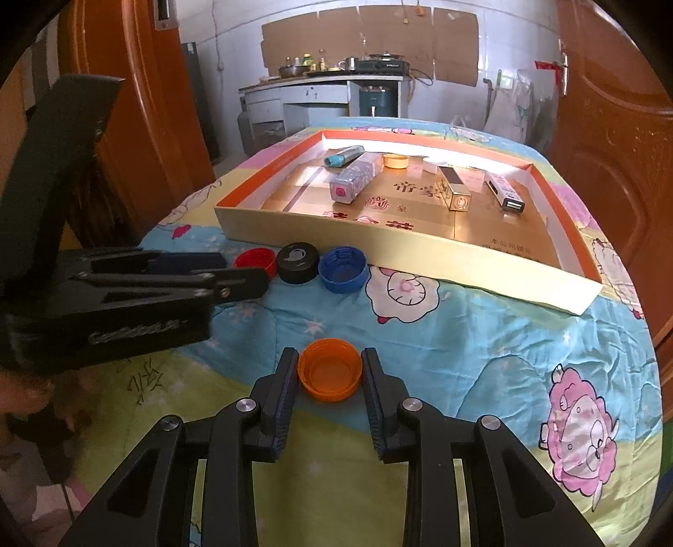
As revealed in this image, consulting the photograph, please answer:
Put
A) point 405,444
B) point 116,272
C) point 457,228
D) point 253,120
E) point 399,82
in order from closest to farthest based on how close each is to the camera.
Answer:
point 405,444 → point 116,272 → point 457,228 → point 399,82 → point 253,120

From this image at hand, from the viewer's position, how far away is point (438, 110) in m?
1.492

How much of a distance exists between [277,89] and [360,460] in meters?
2.002

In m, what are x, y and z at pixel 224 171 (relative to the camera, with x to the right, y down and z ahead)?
(-1.029, -1.126, 2.168)

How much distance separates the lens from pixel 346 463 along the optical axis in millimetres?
93

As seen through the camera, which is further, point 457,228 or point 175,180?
point 175,180

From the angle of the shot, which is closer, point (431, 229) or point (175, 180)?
point (431, 229)

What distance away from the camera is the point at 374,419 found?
81mm

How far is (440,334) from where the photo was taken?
13.2cm

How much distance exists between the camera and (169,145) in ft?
0.766

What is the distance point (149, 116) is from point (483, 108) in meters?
2.073

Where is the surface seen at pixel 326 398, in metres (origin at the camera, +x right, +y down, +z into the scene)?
(-0.003, 0.049, 0.108)

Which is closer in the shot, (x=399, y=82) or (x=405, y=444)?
(x=405, y=444)

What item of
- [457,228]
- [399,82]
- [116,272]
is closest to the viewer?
[116,272]

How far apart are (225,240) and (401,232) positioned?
14.8 cm

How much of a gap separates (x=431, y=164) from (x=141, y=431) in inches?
14.03

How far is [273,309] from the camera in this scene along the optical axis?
0.156 metres

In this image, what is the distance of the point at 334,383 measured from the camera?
0.379 ft

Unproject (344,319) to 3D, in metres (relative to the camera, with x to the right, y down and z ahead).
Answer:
(0.007, 0.018, 0.145)

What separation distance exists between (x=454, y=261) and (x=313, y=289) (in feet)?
0.290

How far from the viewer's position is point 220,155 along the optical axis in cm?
245.0

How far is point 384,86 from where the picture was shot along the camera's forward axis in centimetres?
127.9

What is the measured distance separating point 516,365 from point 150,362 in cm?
21.9
